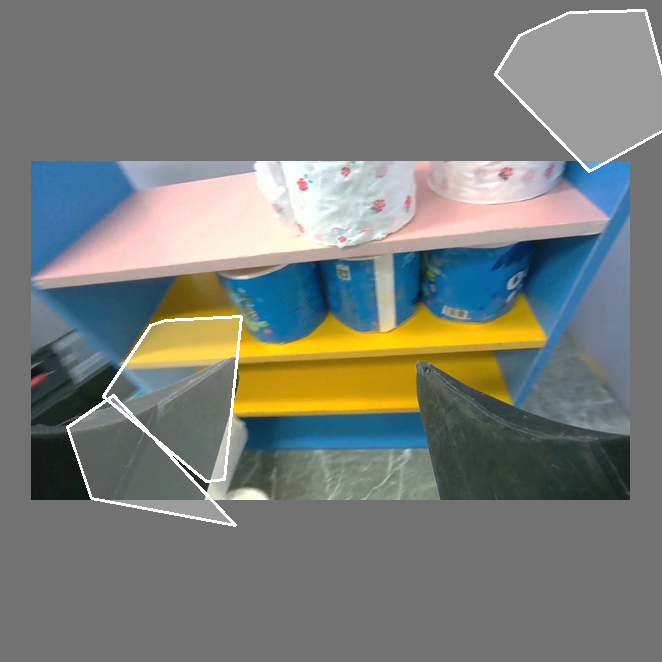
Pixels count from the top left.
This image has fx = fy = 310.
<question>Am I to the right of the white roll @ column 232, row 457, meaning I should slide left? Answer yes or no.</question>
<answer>yes</answer>
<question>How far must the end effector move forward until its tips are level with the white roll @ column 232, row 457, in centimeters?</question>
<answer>5.9</answer>
